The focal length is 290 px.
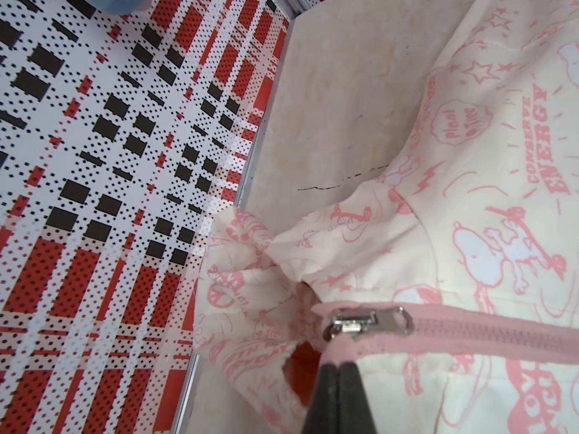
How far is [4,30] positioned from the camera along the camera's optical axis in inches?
12.77

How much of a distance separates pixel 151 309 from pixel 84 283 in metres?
0.081

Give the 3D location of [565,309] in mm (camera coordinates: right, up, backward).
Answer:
(121, -38, -107)

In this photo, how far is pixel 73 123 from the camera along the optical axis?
1.186 feet

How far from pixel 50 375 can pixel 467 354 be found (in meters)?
0.398

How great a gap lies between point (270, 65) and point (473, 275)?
1.879 feet

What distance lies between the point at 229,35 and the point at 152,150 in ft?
0.788

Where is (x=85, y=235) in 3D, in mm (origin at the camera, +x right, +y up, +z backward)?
(-224, -20, -365)

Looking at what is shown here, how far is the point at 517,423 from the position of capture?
0.331 feet

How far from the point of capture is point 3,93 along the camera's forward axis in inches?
12.69

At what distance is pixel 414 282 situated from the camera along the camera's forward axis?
114 mm

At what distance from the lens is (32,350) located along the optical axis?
0.327 meters

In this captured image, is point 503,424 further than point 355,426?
Yes

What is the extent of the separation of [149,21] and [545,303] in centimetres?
52.0

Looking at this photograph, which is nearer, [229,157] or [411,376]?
[411,376]

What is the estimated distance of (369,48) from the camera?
388 mm

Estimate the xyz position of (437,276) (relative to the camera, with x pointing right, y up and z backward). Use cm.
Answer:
(6.4, -2.4, -11.4)

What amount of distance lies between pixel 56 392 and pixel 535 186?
1.487 feet

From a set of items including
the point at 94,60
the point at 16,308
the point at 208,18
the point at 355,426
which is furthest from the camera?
the point at 208,18

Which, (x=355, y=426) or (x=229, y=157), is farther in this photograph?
(x=229, y=157)

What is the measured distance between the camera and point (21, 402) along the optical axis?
0.318 m

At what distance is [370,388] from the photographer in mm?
99

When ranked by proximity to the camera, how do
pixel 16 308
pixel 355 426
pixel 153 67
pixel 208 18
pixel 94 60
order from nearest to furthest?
1. pixel 355 426
2. pixel 16 308
3. pixel 94 60
4. pixel 153 67
5. pixel 208 18
